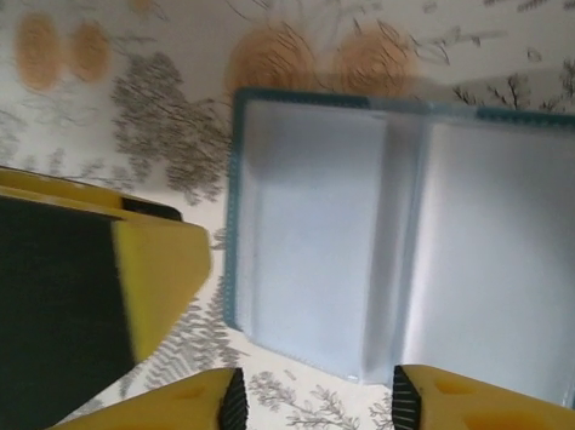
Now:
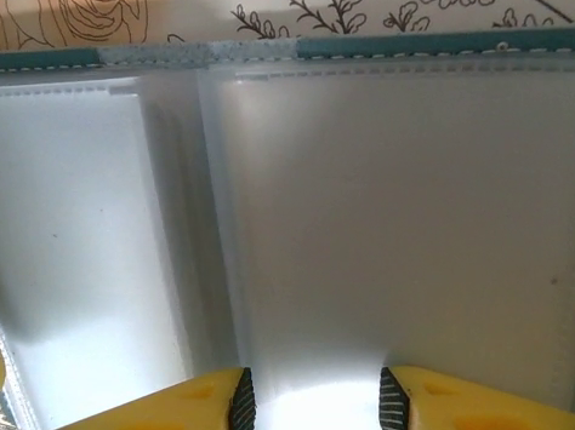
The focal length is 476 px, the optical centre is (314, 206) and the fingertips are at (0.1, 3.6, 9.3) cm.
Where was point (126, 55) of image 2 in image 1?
[383, 101]
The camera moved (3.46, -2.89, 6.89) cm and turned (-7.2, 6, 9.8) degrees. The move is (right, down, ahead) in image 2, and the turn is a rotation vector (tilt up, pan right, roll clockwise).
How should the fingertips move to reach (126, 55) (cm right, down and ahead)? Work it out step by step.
Same point in image 1: (383, 101)
Lens distortion: small
Corrected for the turn = (383, 101) rotated by (7.2, -6, -9.8) degrees = (310, 31)
Shift in x = 310 - 126 = 184 px
Pixels from centre = 310 - 314 = -4 px
Depth = (focal length × move right - pixels from centre × move ahead) / shift = (476 × 3.46 - (-4) × 6.89) / 184 = (1646.96 - (-27.56)) / 184 = 1674.52 / 184 = 9.1 cm
Right of the camera = (x - centre x) × depth / focal length = (126 - 314) × 9.1 / 476 = -3.6 cm
Down from the camera = (y - centre y) × depth / focal length = (55 - 206) × 9.1 / 476 = -2.9 cm
From the fingertips = (right, down, depth) - fingertips = (-3.6, -2.9, 9.1) - (0.1, 3.6, 9.3) = (-3.7, -6.5, -0.2) cm
Between the fingers? no
